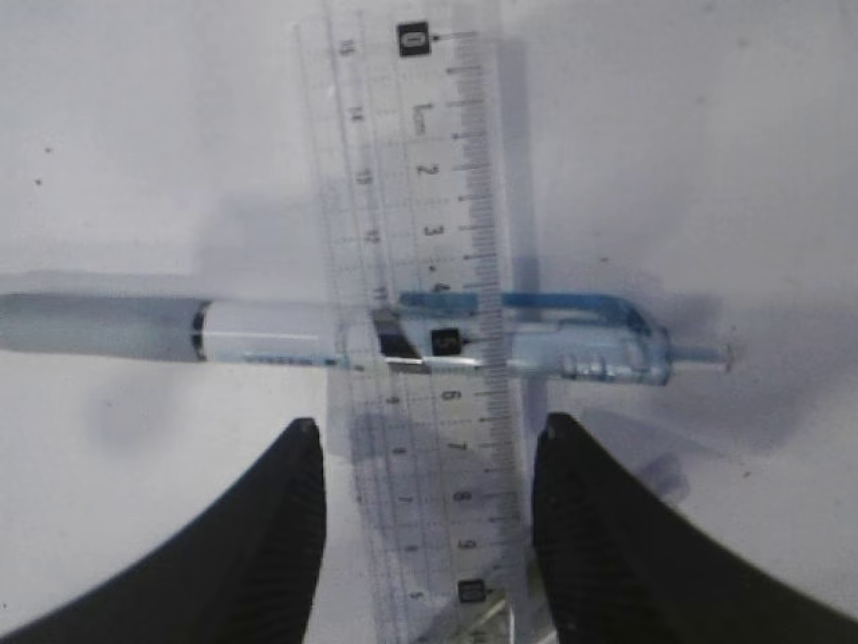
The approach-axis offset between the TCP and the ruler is 22 millimeters.
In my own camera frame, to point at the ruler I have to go up.
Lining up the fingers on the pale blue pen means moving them 32 millimeters right and 17 millimeters up.
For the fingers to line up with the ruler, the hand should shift 4 millimeters left.
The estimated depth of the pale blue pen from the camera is 119 millimeters.
